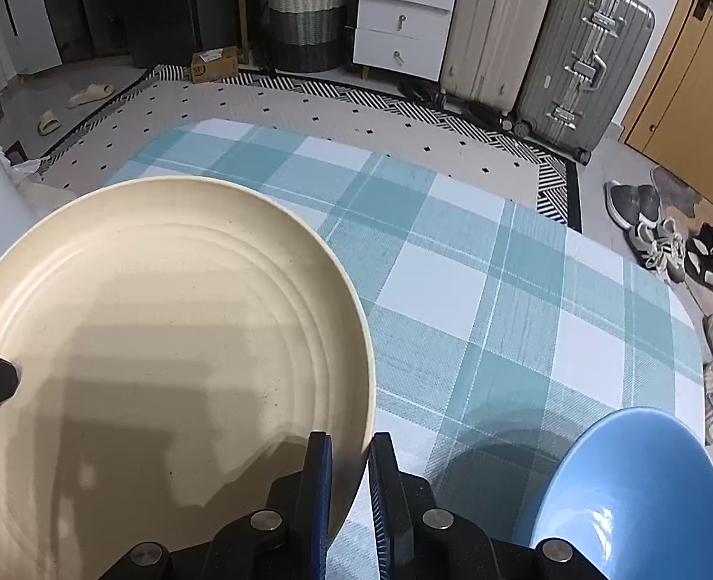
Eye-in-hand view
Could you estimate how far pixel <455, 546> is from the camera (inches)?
The camera is 2.4 inches from pixel <455, 546>.
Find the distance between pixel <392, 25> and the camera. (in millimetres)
About 1359 millimetres.
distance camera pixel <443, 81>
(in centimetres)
Roughly 148.9 centimetres from the viewpoint.
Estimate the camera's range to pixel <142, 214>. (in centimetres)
17.5 centimetres from the camera.
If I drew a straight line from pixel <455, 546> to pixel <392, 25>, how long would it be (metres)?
Just about 1.753 metres.
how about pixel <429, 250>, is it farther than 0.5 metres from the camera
No.
